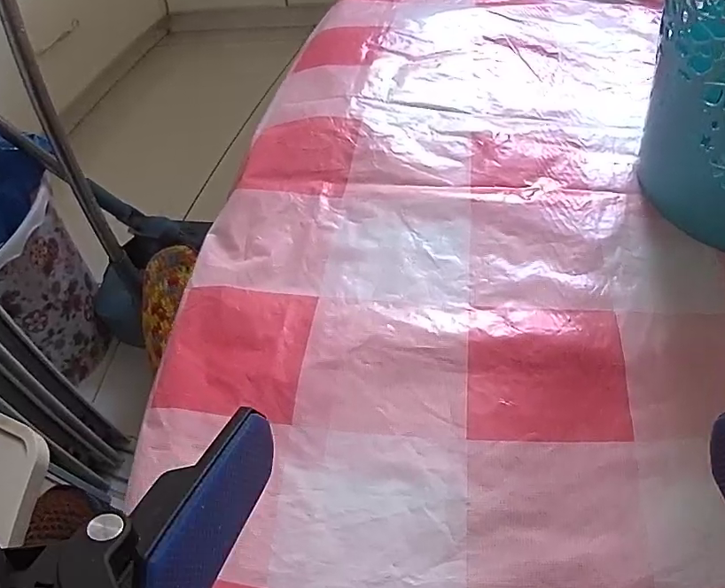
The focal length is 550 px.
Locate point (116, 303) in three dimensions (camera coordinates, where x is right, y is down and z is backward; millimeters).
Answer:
(-339, 17, -693)

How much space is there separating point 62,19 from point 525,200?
1.19 m

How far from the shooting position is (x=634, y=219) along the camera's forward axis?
223 mm

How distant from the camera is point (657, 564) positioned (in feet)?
0.44

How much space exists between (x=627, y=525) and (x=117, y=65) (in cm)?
143.7

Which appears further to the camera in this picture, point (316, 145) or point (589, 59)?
point (589, 59)

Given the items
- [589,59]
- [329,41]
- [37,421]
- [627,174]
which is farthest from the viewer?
[37,421]

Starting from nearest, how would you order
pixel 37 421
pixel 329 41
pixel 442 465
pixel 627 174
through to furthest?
pixel 442 465, pixel 627 174, pixel 329 41, pixel 37 421

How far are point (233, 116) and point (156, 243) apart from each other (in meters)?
0.51

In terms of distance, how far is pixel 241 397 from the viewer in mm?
185

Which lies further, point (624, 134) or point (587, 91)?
point (587, 91)

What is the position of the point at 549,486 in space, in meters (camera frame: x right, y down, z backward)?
(0.055, 0.061, -0.155)

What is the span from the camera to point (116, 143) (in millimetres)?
1079

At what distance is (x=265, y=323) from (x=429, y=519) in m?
0.09

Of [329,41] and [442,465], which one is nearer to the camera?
[442,465]

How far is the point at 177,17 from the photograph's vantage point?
1.32m

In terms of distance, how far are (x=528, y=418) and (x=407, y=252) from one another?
8.5 cm

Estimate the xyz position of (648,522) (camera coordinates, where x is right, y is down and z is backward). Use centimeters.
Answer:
(8.5, 7.4, -14.2)

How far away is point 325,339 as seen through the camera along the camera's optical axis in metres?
0.20

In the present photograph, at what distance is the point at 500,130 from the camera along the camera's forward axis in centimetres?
26.8

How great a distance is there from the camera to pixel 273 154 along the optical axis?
267 mm

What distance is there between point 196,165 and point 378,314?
893 mm

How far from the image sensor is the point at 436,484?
0.527ft
